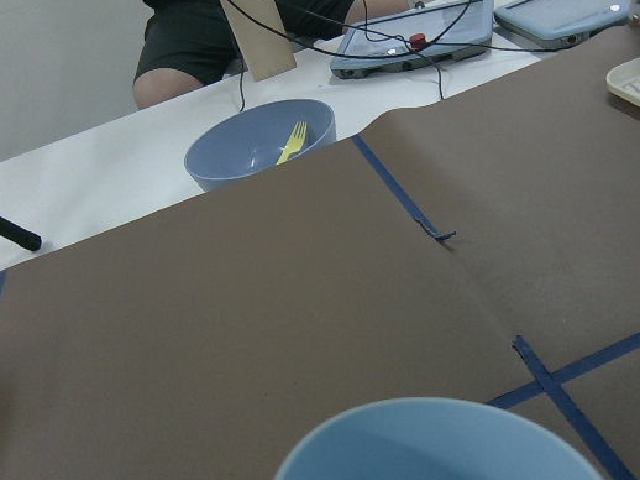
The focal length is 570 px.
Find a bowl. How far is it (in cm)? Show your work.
Position in the image: (244, 146)
Endpoints: (187, 167), (330, 110)
Span in pixels = sqrt((330 - 187)**2 + (167 - 110)**2) = 154 px
Physical span ~ 19.4 cm
Depth = focal length * physical span / span in pixels = 570 * 19.4 / 154 = 71.8 cm
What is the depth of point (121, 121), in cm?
116.8
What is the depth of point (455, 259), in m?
0.45
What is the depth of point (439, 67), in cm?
98.2
